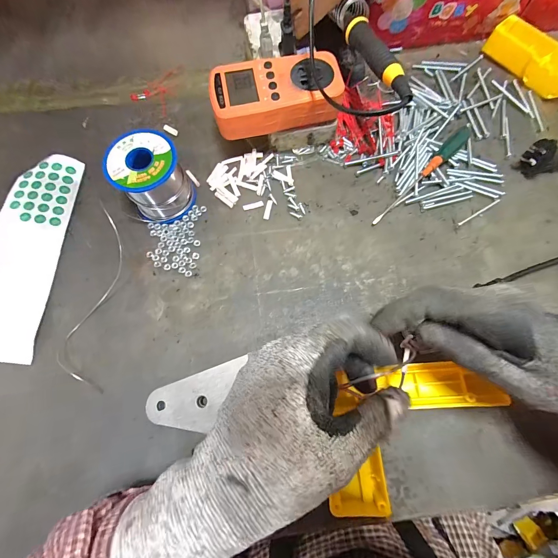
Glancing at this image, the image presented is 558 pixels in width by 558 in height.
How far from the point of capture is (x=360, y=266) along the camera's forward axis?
0.30m

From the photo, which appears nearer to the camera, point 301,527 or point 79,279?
point 79,279

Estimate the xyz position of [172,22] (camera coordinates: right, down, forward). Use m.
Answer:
(-0.148, -0.355, 0.408)

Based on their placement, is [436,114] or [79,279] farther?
[436,114]

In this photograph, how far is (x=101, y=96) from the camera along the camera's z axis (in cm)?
37.2

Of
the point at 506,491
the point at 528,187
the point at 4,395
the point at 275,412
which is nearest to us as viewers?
the point at 275,412

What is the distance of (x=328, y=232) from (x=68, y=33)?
0.47 meters

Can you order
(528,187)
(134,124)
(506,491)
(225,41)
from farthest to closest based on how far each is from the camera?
(225,41)
(134,124)
(528,187)
(506,491)

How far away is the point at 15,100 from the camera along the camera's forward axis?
373 mm

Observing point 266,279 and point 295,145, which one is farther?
point 295,145

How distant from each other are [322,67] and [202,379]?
0.32m

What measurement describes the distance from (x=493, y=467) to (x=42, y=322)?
420 millimetres

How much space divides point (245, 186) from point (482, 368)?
266 mm

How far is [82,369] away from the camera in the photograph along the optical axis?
266 millimetres

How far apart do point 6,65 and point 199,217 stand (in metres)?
0.36

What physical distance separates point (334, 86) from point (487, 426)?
0.34 metres

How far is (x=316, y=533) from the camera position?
331 millimetres

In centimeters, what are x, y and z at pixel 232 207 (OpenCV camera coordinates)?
(-5.0, -7.8, 31.9)

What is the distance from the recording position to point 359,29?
291 mm

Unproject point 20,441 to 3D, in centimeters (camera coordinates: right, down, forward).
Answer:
(-22.4, 14.1, 25.5)

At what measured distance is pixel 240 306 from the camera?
0.29 meters

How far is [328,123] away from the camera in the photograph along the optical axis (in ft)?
1.02

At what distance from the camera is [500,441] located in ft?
0.81
